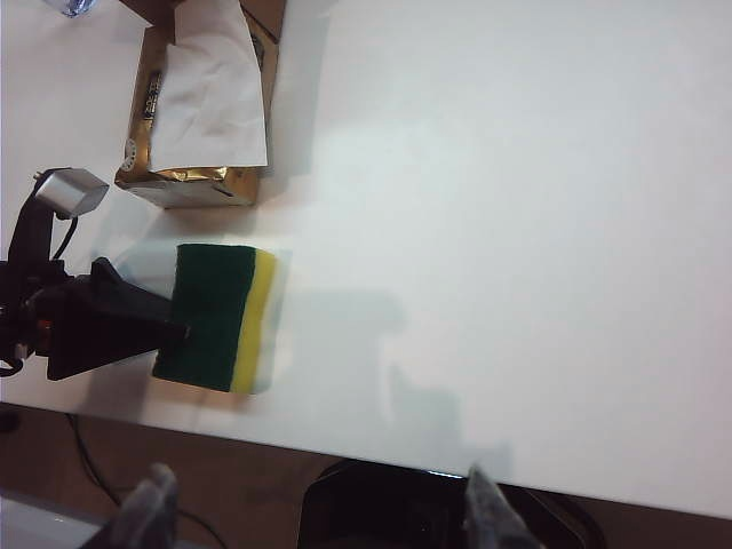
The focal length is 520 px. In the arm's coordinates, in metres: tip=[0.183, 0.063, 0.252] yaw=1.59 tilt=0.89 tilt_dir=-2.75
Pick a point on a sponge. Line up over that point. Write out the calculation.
Sponge: at (222, 280)
Where the gripper would land: (526, 436)
Offset right in the picture ≈ -0.203 m
Offset up in the picture ≈ 0.100 m
Picture right, in the arm's axes = (cos(yaw), sin(yaw)) = (cos(1.59), sin(1.59)) = (-0.019, 1.000)
Picture up, in the arm's axes = (-sin(yaw), cos(yaw)) = (-1.000, -0.019)
Move = offset right × picture right + offset up × picture up = -0.203 × (-0.019, 1.000) + 0.100 × (-1.000, -0.019) = (-0.096, -0.205) m
Goal = tip + move = (0.183, 0.063) + (-0.096, -0.205) = (0.087, -0.142) m
Length of the move = √((-0.096)² + (-0.205)²) = 0.226 m
Lined up before moving (within 0.02 m)? 0.226 ≥ 0.02, so no
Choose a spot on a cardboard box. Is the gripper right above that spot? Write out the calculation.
Cardboard box: at (199, 185)
Where the gripper would land: (526, 436)
Offset right in the picture ≈ -0.214 m
Offset up in the picture ≈ 0.167 m
Picture right, in the arm's axes = (cos(yaw), sin(yaw)) = (cos(1.59), sin(1.59)) = (-0.019, 1.000)
Picture up, in the arm's axes = (-sin(yaw), cos(yaw)) = (-1.000, -0.019)
Move = offset right × picture right + offset up × picture up = -0.214 × (-0.019, 1.000) + 0.167 × (-1.000, -0.019) = (-0.163, -0.217) m
Goal = tip + move = (0.183, 0.063) + (-0.163, -0.217) = (0.020, -0.154) m
Length of the move = √((-0.163)² + (-0.217)²) = 0.271 m
Lined up (within 0.02 m)? 0.271 ≥ 0.02, so no
